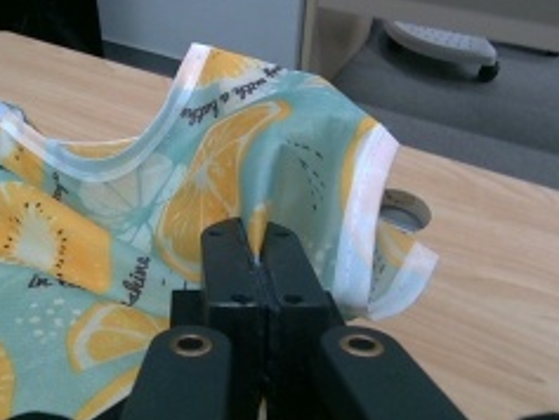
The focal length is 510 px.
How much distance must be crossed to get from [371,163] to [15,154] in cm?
15.1

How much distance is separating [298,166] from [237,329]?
0.230 ft

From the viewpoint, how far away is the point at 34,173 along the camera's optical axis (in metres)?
0.204

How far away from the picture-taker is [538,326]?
32.7cm

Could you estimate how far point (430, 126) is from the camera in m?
1.587

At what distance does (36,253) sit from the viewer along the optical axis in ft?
0.596

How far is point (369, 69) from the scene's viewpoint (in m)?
1.831

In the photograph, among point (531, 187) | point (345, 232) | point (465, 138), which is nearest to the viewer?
point (345, 232)

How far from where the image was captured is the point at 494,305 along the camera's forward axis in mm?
337

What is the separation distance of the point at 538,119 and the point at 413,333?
151.8 centimetres

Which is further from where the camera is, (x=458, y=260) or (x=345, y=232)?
(x=458, y=260)

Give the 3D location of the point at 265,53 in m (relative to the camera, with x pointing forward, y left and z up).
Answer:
(1.527, 0.047, 0.458)

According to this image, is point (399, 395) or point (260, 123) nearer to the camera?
point (399, 395)

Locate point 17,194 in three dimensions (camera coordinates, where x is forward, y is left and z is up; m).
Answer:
(0.188, 0.102, 0.006)

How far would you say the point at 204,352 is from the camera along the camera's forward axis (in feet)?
0.221

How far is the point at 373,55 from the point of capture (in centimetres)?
191.1

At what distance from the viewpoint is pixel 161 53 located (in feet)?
5.358

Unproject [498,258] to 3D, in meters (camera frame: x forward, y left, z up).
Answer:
(0.369, -0.145, -0.033)

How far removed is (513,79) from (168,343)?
1.948 m

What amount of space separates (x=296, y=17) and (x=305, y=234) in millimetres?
1402

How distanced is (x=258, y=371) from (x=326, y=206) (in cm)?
6.2

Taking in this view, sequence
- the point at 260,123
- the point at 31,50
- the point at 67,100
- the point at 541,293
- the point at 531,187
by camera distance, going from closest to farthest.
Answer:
the point at 260,123 → the point at 541,293 → the point at 531,187 → the point at 67,100 → the point at 31,50

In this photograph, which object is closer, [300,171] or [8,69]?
[300,171]
